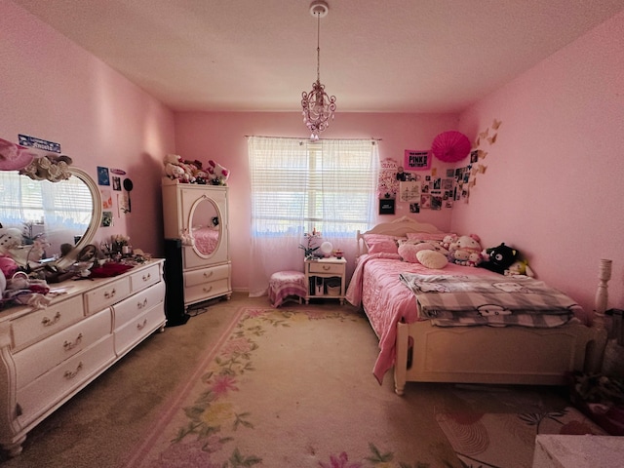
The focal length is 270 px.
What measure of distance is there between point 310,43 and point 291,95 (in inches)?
40.9

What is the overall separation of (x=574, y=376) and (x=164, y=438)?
256 centimetres

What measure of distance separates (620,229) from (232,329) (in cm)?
319

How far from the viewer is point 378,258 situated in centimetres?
314

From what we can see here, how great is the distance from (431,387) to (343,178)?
2.57 metres

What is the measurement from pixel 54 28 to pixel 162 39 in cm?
73

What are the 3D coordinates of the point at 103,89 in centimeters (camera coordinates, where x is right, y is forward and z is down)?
(-188, 241, -131)

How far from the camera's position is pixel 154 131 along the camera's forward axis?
3.21 m

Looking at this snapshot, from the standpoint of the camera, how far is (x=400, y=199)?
3686 millimetres

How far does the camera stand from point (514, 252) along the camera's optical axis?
2.51 meters

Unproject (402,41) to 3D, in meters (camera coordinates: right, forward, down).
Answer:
(0.68, 2.00, -1.45)

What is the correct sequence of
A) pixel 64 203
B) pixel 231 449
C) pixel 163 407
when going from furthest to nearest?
pixel 64 203 > pixel 163 407 > pixel 231 449

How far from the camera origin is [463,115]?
11.3 feet

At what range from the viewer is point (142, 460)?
1363mm

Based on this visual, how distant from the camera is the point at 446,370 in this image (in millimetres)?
1819

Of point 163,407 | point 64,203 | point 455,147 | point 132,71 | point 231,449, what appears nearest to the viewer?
point 231,449

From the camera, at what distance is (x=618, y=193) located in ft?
5.69

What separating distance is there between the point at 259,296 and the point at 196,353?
4.77ft

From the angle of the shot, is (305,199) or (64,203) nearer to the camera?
(64,203)

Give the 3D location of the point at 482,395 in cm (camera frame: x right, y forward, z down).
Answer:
(118, 185, 112)

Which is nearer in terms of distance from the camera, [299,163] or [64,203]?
[64,203]

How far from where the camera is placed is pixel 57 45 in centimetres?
196

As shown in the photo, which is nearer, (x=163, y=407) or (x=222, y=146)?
(x=163, y=407)
